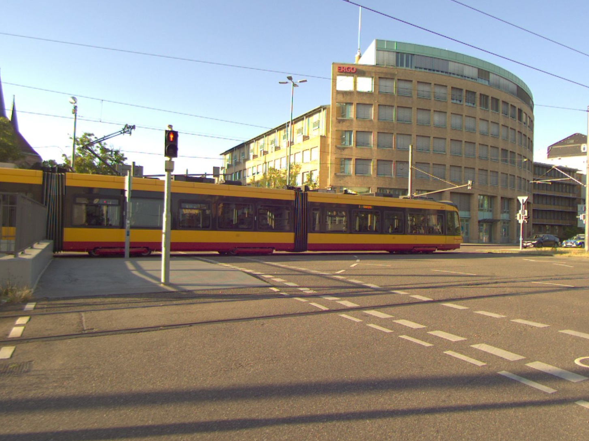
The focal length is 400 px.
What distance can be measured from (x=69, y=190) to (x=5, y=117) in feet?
164

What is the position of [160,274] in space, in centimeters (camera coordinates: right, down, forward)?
(-284, 109, 839)

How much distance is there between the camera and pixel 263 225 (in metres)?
19.6

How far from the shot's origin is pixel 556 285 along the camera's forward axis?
1019cm

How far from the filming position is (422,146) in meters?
54.1

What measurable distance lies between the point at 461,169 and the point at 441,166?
12.0ft

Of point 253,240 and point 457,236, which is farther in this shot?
point 457,236

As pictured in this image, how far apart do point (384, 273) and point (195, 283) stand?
558cm

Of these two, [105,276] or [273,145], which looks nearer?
[105,276]

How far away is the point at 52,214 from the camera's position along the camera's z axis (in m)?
15.2

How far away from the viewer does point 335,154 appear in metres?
51.7

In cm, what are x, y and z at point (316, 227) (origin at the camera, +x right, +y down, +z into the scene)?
(114, 33, 2127)

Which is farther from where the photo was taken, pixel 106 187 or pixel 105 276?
pixel 106 187

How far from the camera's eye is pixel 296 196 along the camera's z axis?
20.6 m

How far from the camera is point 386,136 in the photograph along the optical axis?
52.8 meters

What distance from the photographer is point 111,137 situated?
17.4 metres

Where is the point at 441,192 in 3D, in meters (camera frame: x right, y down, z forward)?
(20.20, -3.76, 55.19)

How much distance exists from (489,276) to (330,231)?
10.8m

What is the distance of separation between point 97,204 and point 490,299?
14519 millimetres

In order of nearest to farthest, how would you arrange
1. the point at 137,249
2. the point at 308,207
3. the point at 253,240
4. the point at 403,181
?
1. the point at 137,249
2. the point at 253,240
3. the point at 308,207
4. the point at 403,181

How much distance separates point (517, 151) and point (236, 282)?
226 feet

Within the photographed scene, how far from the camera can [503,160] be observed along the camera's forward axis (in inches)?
2435

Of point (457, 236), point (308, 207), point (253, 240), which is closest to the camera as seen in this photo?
point (253, 240)
